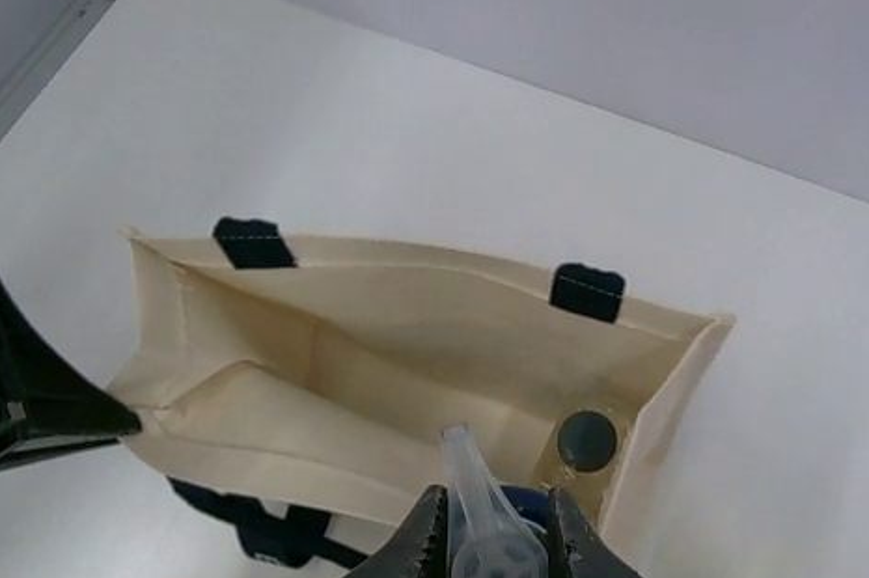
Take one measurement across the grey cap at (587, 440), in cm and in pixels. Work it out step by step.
Actual span ≈ 3.7 cm
Opposite edges: (587, 411), (587, 472)
Span in the image = 472 - 411 = 61 px
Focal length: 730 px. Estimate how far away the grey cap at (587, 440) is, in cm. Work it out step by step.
Depth = focal length · actual span / span in the image = 730 · 3.7 / 61 = 44.3 cm
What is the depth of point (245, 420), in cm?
44.4
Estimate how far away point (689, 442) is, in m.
0.620
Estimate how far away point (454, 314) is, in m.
0.475
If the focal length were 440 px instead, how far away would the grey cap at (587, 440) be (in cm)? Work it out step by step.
Depth = focal length · actual span / span in the image = 440 · 3.7 / 61 = 26.7 cm
